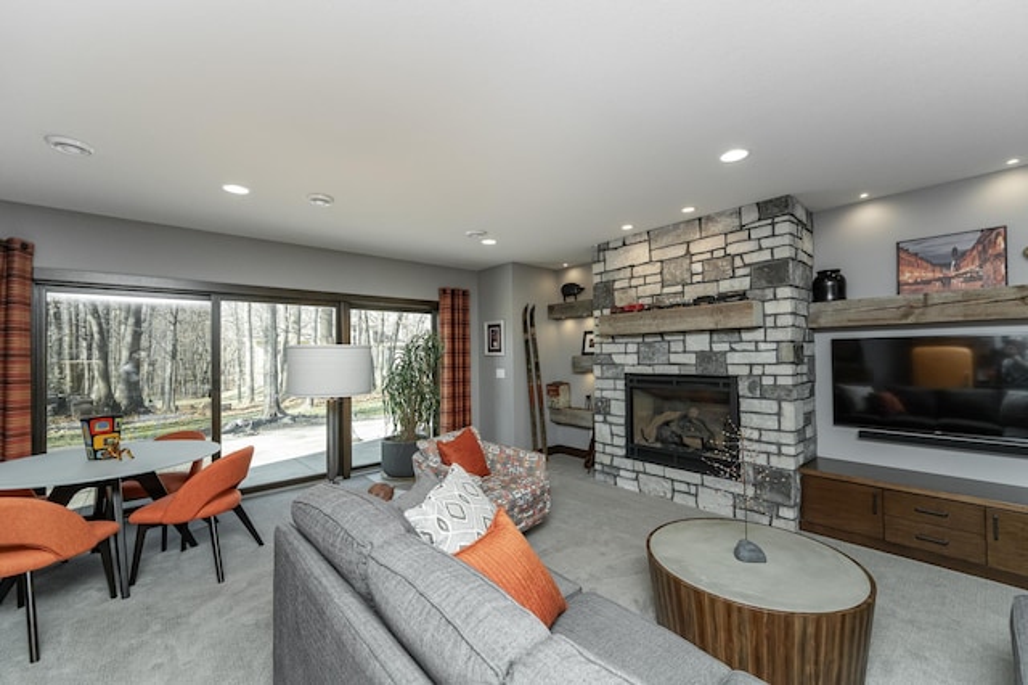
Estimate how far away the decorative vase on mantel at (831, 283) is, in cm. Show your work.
Opposite edges: (812, 285), (846, 285)
Actual size: about 26.6 cm
Apparent size = 846 - 812 = 34 px
Focal length: about 440 px
Distance = focal length * actual size / apparent size = 440 * 26.6 / 34 = 344.2 cm
